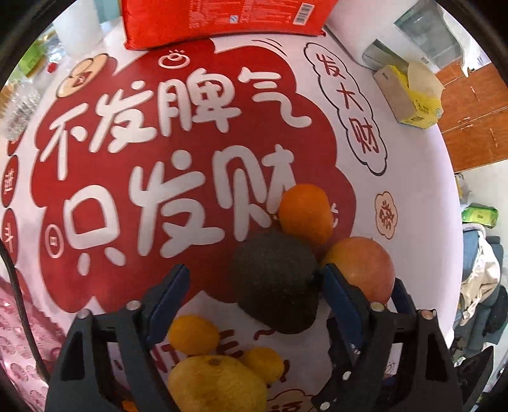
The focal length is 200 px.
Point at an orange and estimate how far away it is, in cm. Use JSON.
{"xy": [304, 215], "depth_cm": 12.0}
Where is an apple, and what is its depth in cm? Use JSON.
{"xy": [362, 266], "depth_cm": 11.1}
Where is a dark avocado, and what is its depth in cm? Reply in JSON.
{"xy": [277, 283], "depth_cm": 10.3}
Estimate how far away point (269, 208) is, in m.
0.156
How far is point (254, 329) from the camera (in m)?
0.143
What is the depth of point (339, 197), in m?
0.176
